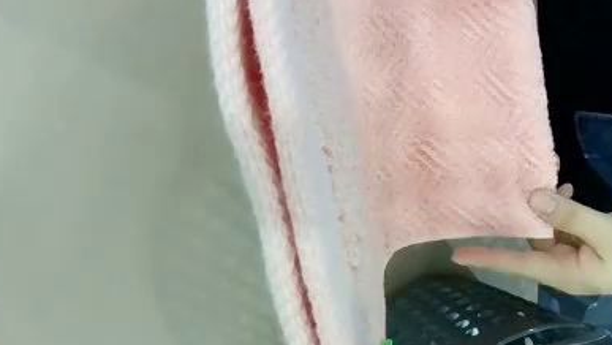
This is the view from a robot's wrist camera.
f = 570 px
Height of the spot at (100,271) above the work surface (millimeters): 0
